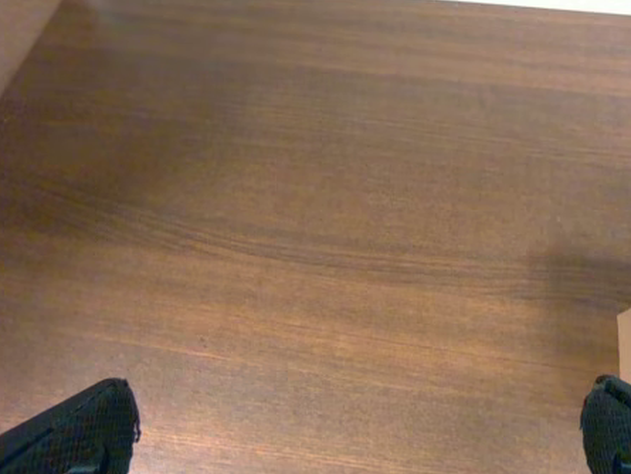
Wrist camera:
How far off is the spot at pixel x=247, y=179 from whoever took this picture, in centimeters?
The camera is separated from the spot at pixel x=247, y=179 by 53.5 cm.
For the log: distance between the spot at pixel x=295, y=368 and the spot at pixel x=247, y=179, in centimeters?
Between the spot at pixel x=295, y=368 and the spot at pixel x=247, y=179, the distance is 22.0 cm.
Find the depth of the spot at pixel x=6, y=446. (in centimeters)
The spot at pixel x=6, y=446 lies at roughly 7.1 cm from the camera.
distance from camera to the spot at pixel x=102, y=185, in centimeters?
The spot at pixel x=102, y=185 appears at a camera distance of 55.9 cm.
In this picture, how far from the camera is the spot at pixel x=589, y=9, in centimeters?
The spot at pixel x=589, y=9 is at a depth of 58.0 cm.
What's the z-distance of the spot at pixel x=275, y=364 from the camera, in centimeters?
The spot at pixel x=275, y=364 lies at roughly 44.0 cm from the camera.
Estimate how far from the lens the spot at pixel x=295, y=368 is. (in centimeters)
The camera's distance to the spot at pixel x=295, y=368 comes out to 43.6 cm.
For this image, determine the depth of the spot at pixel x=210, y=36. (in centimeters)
Relative to the camera, the spot at pixel x=210, y=36 sits at a depth of 64.5 cm.
